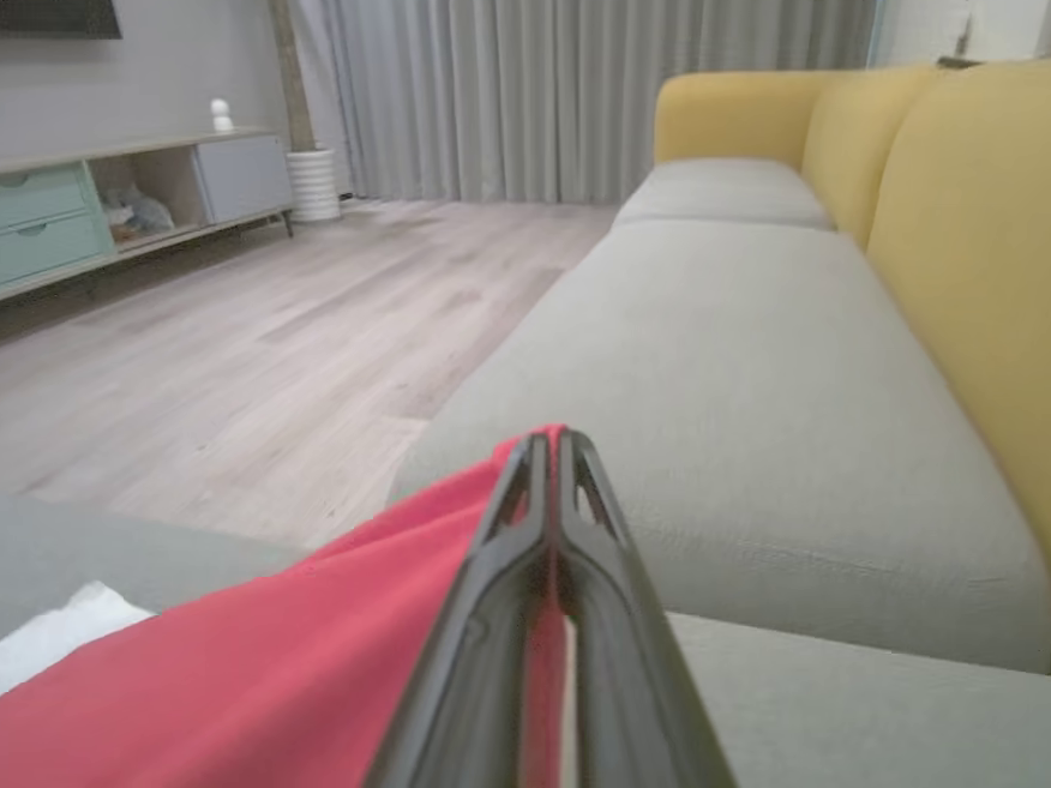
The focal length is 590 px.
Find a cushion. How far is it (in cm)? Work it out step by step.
Pixel: (724, 196)
Edges: (637, 190), (812, 194)
Size in pixels = sqrt((812 - 637)**2 + (194 - 190)**2) = 175 px
Physical size ~ 50.9 cm
Depth = focal length * physical size / size in pixels = 590 * 50.9 / 175 = 171.6 cm
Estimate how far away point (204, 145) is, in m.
2.301
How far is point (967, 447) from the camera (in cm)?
54.0
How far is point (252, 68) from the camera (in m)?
2.890
